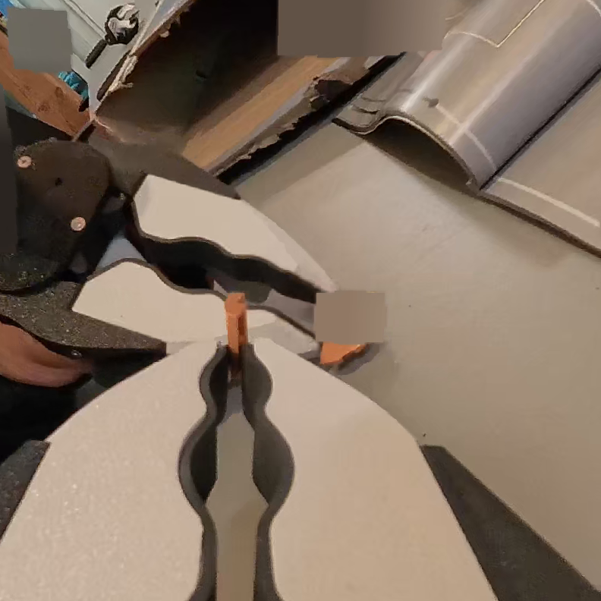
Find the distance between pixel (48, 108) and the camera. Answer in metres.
Looks like 2.782 metres.
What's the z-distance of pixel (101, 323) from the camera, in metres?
The camera is 0.219 metres from pixel (101, 323).
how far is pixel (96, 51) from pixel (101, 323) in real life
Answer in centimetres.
They're about 277.7 centimetres apart.
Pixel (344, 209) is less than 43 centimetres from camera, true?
yes
